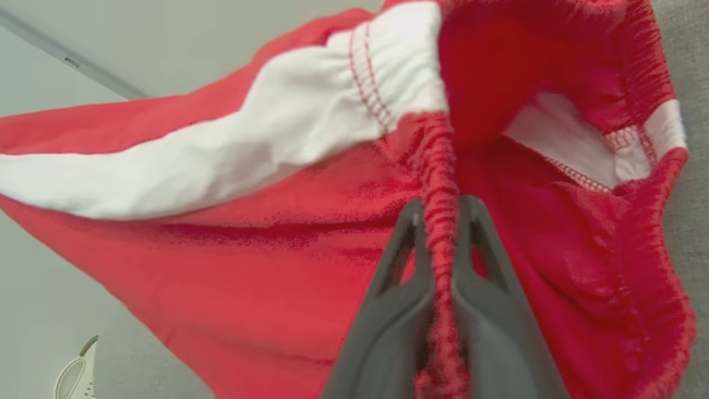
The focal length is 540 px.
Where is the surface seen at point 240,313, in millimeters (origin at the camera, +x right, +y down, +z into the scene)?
(-31, 31, 155)

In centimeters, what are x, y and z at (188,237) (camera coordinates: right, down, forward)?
(-4.6, 1.0, 15.8)

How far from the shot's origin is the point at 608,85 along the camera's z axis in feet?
0.536

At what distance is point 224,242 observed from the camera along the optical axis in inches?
6.00

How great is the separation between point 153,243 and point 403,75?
9.6cm

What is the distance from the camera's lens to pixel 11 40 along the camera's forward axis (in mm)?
1234

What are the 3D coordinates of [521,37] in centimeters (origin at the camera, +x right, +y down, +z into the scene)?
(4.6, -4.4, 14.1)

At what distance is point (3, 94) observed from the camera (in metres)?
1.211

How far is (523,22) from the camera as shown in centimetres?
13.7

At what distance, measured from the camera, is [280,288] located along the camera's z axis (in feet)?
0.490

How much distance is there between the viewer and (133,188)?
0.505 feet

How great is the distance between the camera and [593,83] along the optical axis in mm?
164

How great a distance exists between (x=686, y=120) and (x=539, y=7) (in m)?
0.067

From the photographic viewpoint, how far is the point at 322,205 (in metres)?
0.130
